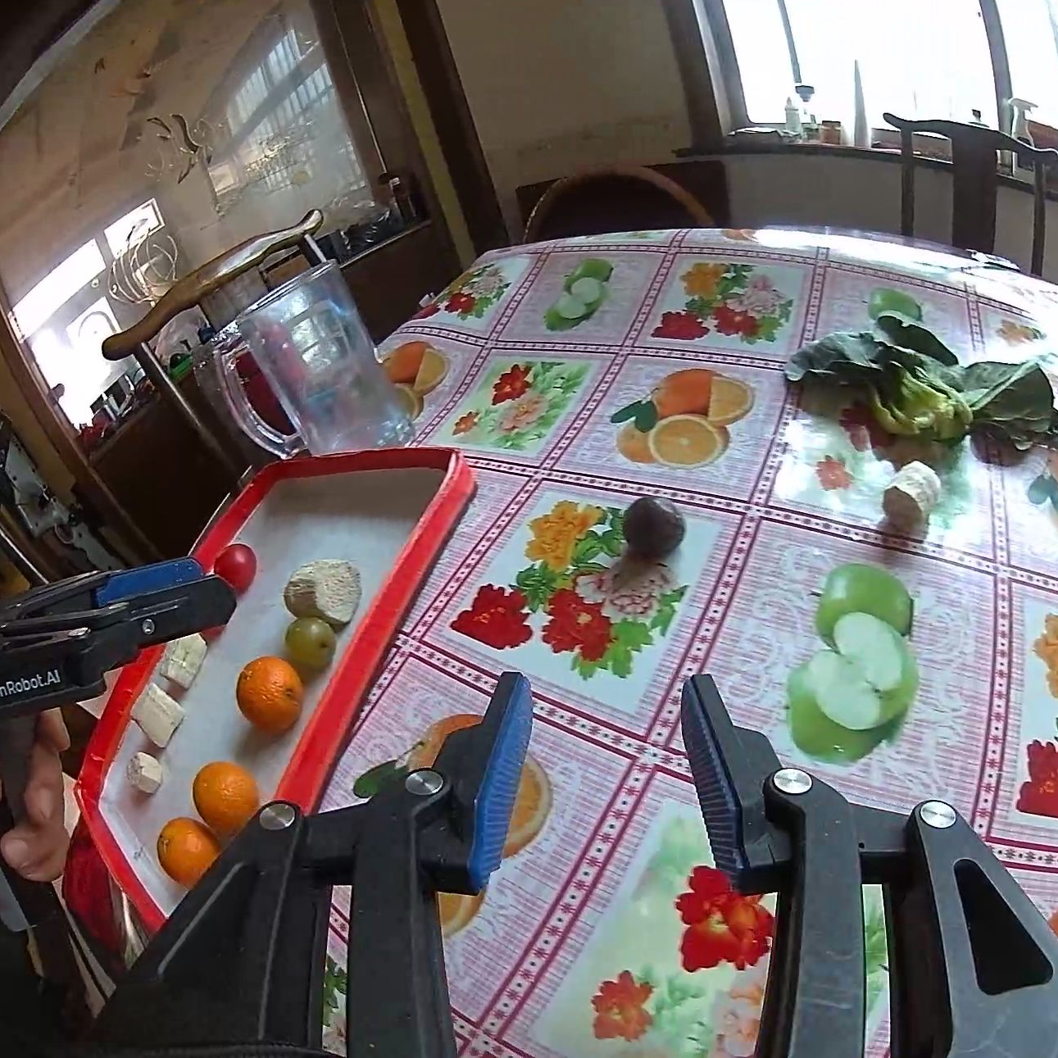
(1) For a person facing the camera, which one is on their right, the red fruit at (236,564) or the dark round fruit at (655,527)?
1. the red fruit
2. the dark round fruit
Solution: 1
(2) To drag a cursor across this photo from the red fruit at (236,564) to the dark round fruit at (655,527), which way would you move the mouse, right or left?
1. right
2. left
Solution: 1
